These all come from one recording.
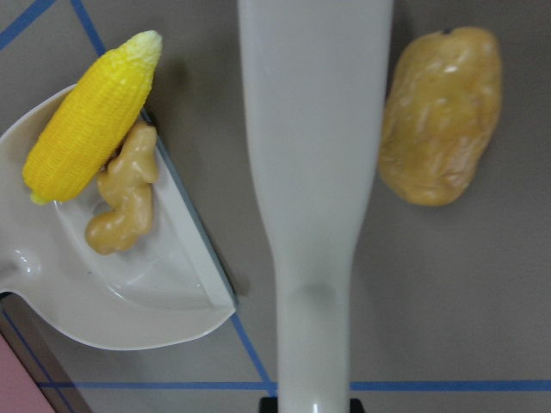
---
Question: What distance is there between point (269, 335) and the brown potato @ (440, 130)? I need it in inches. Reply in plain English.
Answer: My estimate is 10.0 inches.

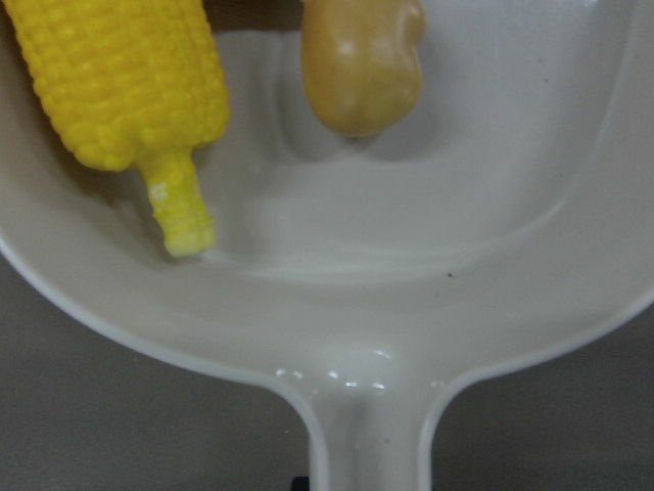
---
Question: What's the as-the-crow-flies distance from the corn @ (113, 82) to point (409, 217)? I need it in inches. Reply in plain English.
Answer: Roughly 4.3 inches in a straight line.

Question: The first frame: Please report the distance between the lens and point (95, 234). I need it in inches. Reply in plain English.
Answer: I'd estimate 14.0 inches.

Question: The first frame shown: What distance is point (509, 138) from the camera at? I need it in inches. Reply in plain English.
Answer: Around 8.9 inches.

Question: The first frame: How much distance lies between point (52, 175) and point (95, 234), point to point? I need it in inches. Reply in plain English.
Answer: Roughly 2.5 inches.

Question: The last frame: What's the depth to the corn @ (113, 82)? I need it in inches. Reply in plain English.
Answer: The camera is 5.2 inches from the corn @ (113, 82).

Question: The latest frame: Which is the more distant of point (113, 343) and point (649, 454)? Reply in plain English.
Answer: Farther: point (649, 454)

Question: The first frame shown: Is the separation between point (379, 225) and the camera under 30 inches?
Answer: yes

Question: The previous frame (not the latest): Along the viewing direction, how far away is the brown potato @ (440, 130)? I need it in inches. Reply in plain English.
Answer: It's about 7.6 inches away.

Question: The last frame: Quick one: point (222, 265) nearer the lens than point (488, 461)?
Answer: yes

